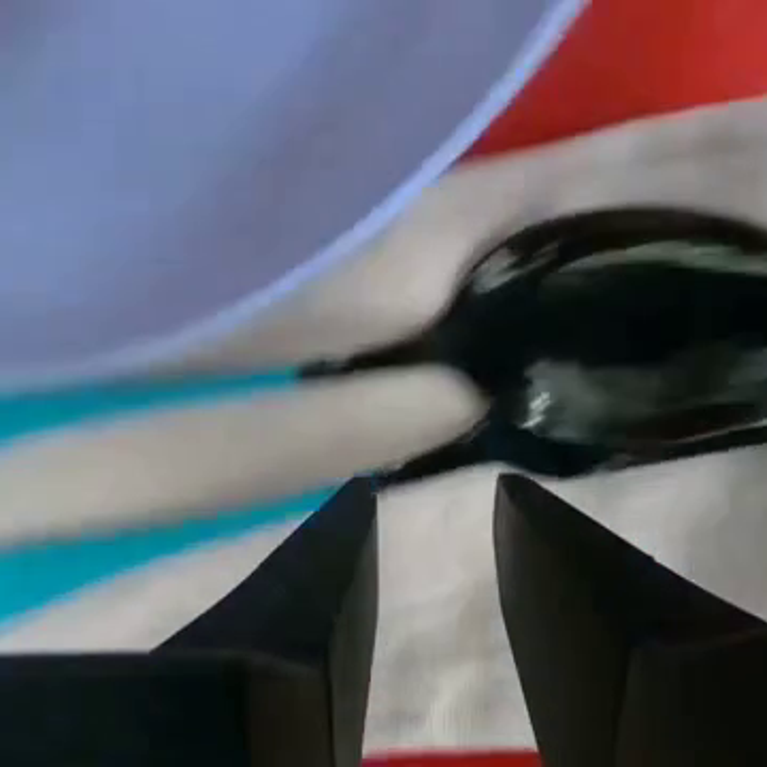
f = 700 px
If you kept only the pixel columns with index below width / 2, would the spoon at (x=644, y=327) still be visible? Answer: no
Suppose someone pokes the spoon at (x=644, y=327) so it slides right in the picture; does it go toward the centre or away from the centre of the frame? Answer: away from the centre
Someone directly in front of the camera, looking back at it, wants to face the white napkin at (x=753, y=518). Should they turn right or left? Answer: left
